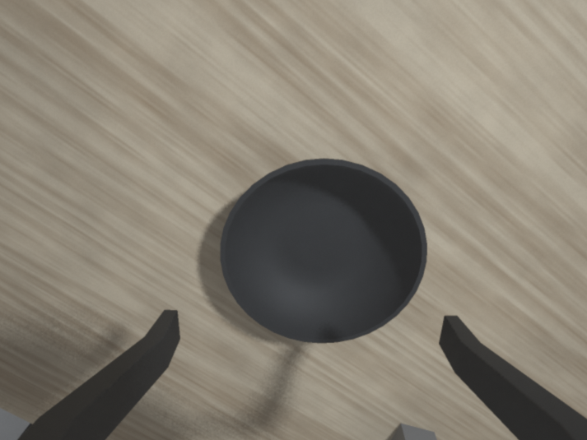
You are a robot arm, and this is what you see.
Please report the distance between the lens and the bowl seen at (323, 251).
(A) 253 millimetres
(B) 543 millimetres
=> A
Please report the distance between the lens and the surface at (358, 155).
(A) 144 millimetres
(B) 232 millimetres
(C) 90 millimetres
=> B
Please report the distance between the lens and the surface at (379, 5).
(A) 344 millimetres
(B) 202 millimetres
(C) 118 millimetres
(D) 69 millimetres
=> B
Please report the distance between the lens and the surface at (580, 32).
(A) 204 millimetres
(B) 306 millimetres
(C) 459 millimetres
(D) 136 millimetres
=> A
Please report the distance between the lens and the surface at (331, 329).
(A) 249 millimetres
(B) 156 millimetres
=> A
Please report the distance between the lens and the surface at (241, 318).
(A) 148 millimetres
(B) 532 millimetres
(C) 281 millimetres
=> C
